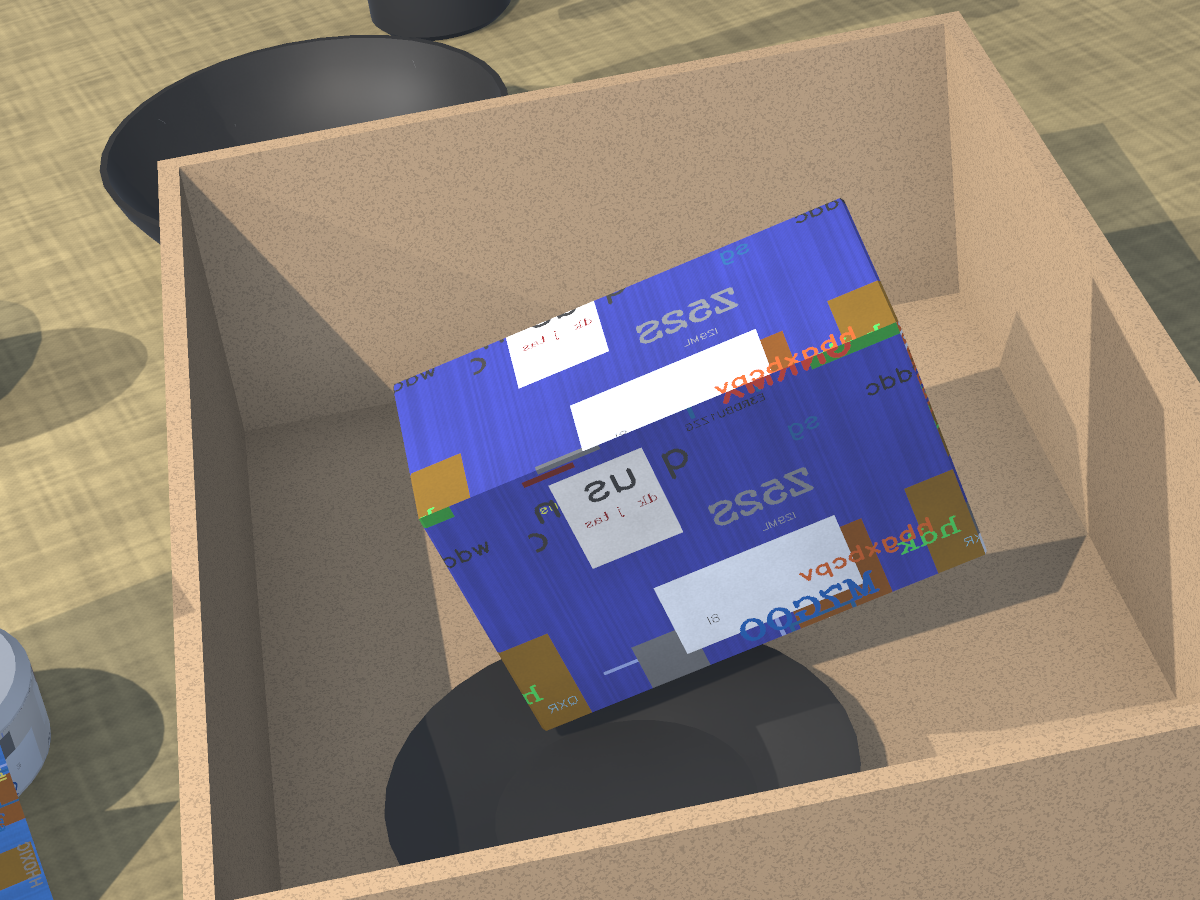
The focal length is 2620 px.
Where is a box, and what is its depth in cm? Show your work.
Pixel: (686, 467)
Edge pixels: (445, 563), (918, 373)
Span in the image = sqrt((918 - 445)^2 + (563 - 373)^2) = 510 px
Actual span: about 15.0 cm
Depth = focal length * actual span / span in the image = 2620 * 15.0 / 510 = 77.1 cm
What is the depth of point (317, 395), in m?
1.010
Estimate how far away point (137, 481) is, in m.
1.000
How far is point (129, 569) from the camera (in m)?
0.954
